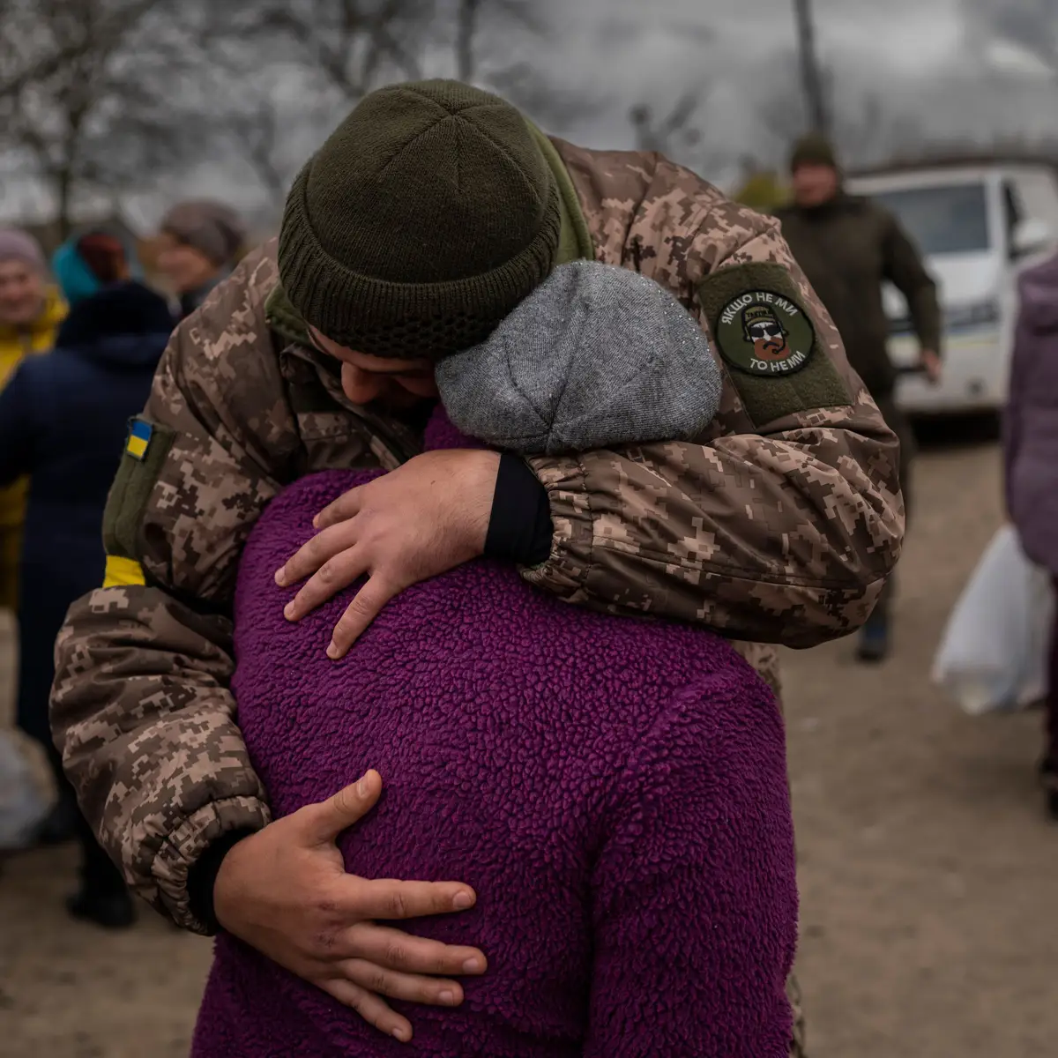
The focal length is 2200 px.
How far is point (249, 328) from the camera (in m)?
2.127
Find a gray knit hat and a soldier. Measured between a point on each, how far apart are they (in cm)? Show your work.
Gray knit hat: pixel (586, 367), depth ~ 188.7 cm
Soldier: pixel (365, 400), depth ~ 204.1 cm
Gap in the image plane ~ 20.2 cm
Depth gap = 204.1 - 188.7 = 15.4 cm
Straight-line distance = sqrt(gap in the image plane**2 + depth gap**2) = sqrt(20.2**2 + 15.4**2) = 25.4 cm
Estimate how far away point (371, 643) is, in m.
1.919
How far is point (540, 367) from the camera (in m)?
1.889
